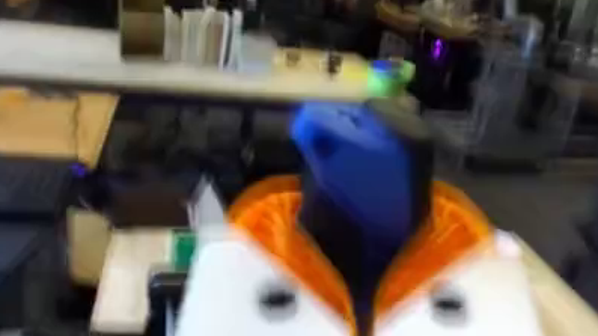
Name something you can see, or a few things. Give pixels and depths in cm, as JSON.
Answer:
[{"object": "blue barrel", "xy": [356, 183], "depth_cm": 16.8}]

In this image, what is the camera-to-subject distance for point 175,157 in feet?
8.99

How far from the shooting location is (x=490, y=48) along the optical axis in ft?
11.88

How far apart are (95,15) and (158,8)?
1.52 m

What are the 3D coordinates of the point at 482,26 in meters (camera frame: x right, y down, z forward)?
(1.281, -0.989, 3.747)

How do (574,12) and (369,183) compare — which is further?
(574,12)

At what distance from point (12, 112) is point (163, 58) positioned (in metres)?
0.71

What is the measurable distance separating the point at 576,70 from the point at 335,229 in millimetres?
4046

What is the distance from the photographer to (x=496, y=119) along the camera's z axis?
12.102 ft

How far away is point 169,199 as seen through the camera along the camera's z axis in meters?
1.32

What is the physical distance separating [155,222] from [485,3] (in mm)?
3565

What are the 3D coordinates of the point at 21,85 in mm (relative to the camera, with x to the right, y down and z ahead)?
(-814, -246, 1716)

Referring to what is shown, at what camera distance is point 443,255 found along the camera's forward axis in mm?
162

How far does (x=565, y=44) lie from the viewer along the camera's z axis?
3.78 metres

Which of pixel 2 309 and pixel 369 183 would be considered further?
pixel 2 309

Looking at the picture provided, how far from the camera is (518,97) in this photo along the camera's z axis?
362.4cm

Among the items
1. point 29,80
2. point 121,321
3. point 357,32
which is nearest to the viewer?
point 121,321

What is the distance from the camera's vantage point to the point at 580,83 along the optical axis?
3543 mm
